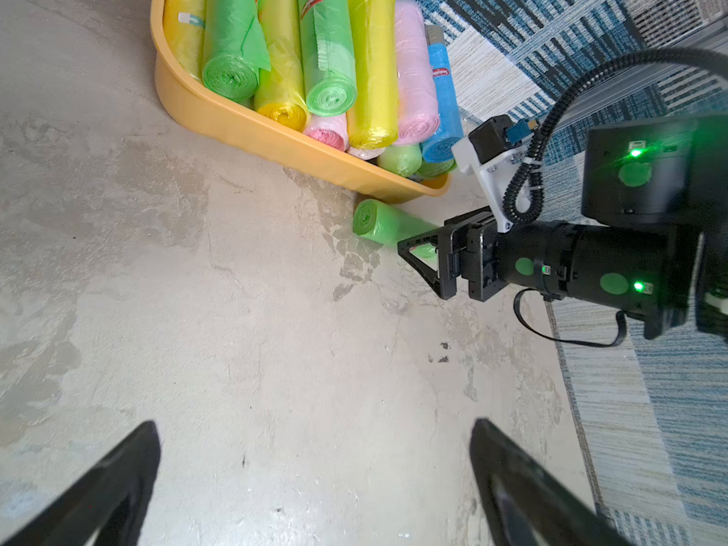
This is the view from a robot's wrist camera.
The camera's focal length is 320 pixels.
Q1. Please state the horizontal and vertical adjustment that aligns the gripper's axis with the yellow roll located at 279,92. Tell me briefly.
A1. Go 0.029 m left and 0.078 m up.

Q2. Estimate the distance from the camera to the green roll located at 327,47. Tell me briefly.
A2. 0.241 m, roughly.

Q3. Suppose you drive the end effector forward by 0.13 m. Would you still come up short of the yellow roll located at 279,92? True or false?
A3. True

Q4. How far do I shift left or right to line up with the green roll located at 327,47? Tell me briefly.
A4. 0.008 m right, approximately.

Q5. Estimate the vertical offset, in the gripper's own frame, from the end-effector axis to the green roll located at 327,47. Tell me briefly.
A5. 0.107 m up in the tool frame.

